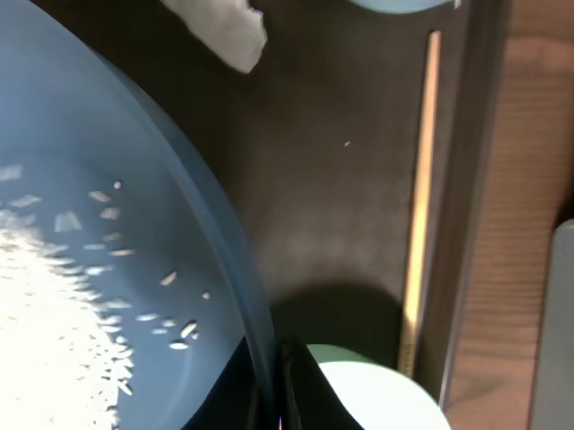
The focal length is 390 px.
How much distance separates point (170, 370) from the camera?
122 mm

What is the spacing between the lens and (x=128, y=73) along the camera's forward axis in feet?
0.602

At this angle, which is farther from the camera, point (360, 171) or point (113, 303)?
point (360, 171)

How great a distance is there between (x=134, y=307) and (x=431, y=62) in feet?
0.605

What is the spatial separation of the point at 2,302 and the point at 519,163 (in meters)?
0.247

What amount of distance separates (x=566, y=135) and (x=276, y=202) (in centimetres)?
16.7

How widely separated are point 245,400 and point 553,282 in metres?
0.229

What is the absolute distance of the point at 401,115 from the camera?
0.207 m

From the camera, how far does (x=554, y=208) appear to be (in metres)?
0.226

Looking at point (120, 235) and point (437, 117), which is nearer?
point (120, 235)

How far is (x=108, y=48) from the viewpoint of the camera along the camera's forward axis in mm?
181

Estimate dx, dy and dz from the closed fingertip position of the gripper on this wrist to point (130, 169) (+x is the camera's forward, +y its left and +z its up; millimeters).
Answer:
(16, 40, 47)

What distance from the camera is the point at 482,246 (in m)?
0.221

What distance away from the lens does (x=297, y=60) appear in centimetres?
19.6

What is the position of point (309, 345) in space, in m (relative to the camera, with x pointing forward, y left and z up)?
(0.203, -0.011, -0.068)

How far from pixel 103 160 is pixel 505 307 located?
0.224m

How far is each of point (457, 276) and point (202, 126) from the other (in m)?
0.160

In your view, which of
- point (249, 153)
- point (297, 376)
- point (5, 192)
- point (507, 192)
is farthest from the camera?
point (507, 192)

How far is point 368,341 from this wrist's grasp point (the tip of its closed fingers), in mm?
136

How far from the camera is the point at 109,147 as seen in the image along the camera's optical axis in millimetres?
109

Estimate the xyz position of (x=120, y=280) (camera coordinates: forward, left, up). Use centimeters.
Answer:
(11.9, 5.2, -2.0)

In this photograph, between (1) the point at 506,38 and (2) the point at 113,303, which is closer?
(2) the point at 113,303

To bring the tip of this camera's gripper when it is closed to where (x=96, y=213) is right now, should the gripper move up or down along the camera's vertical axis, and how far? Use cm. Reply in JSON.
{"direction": "up", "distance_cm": 3.4}

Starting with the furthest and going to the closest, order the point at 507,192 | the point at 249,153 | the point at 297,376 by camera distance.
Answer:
1. the point at 507,192
2. the point at 249,153
3. the point at 297,376

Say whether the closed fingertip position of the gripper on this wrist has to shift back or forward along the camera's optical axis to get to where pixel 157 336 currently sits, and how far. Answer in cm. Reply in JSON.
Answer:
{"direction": "forward", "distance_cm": 2.6}

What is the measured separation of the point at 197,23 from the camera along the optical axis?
0.180 meters

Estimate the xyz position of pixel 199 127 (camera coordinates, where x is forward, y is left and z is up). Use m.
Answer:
(0.191, 0.044, 0.044)
